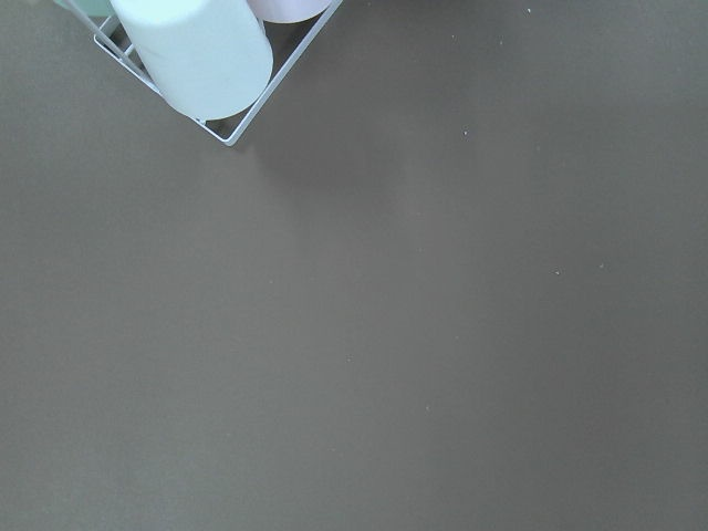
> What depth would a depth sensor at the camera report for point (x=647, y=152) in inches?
approx. 16.1 in
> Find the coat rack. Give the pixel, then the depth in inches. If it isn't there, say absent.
absent
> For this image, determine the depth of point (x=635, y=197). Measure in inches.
approx. 16.2 in
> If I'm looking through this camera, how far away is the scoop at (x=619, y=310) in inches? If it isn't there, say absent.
absent
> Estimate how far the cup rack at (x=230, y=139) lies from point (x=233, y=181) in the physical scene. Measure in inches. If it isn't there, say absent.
approx. 1.3 in
